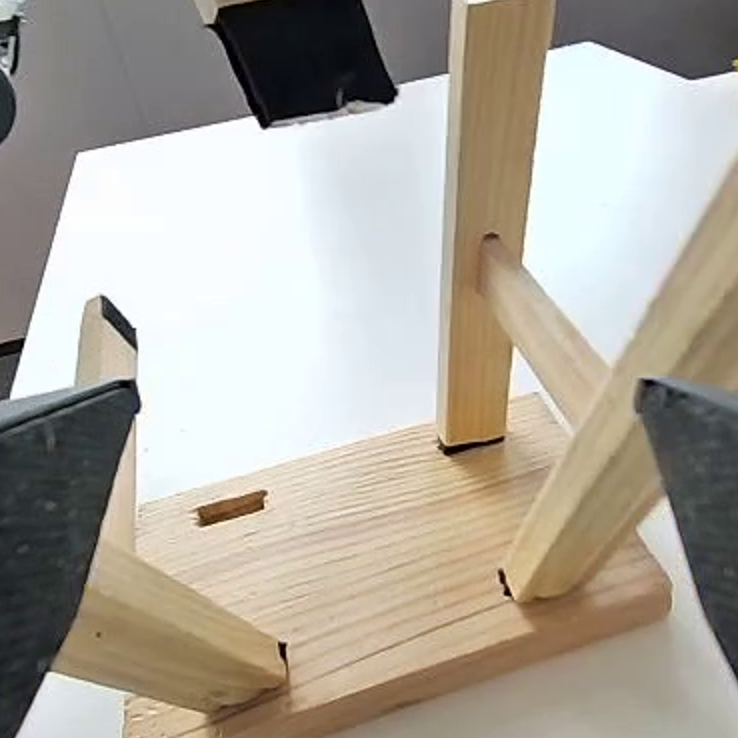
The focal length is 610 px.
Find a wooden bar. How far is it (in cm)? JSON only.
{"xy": [489, 29], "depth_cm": 20.1}
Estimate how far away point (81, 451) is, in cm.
8.4
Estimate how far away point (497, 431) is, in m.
0.311
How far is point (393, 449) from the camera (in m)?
0.322
